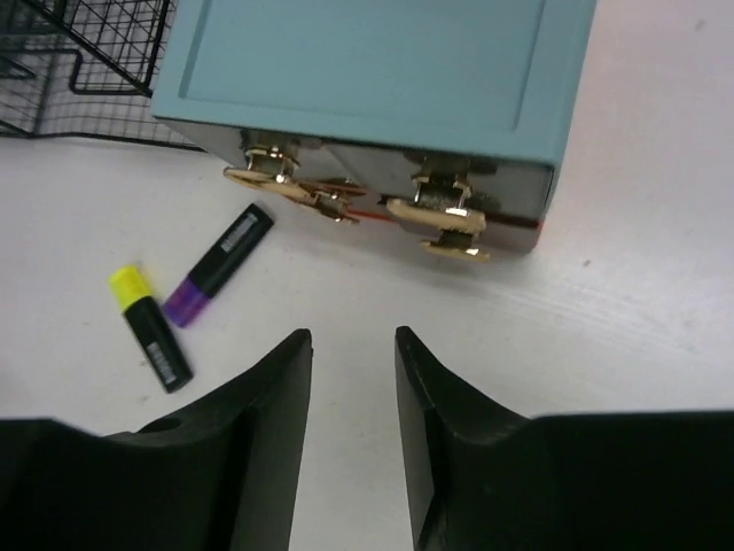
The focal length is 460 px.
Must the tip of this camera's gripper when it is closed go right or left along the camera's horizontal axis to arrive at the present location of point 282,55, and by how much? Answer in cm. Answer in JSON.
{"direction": "left", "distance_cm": 2.8}

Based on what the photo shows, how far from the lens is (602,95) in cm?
27.4

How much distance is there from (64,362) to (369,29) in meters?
0.371

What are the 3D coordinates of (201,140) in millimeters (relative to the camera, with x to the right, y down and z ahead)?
(-77, -63, 206)

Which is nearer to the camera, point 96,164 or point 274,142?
point 274,142

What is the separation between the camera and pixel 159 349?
0.332 meters

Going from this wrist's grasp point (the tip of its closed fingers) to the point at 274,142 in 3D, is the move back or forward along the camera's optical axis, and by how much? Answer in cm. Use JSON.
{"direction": "forward", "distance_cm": 3.6}

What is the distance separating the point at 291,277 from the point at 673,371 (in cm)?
24.0

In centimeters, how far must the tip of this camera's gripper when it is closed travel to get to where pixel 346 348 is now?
15.6

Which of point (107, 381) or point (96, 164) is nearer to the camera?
point (107, 381)

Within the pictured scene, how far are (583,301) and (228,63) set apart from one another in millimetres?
222

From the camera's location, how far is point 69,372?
0.374m

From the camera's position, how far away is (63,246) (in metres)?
0.394

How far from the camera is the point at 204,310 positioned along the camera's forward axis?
0.341 meters

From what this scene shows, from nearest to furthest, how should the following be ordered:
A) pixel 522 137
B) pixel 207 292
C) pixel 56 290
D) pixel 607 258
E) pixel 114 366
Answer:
pixel 522 137, pixel 607 258, pixel 207 292, pixel 114 366, pixel 56 290

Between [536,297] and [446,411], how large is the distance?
210 millimetres

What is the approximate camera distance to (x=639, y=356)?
9.83 inches

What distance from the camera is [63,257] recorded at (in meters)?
0.392

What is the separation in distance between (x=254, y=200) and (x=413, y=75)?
0.691 ft

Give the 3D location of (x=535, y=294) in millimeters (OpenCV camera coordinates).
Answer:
(99, 9, 271)

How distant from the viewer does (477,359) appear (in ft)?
0.906

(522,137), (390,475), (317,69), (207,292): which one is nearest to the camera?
(522,137)

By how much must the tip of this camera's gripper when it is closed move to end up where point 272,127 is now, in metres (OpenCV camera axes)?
(-0.031, -0.076, 0.020)

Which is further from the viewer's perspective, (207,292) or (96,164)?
(96,164)

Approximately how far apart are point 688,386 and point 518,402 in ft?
0.290

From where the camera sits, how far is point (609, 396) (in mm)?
252

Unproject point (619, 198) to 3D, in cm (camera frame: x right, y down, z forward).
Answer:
(14.7, -4.7, 26.4)
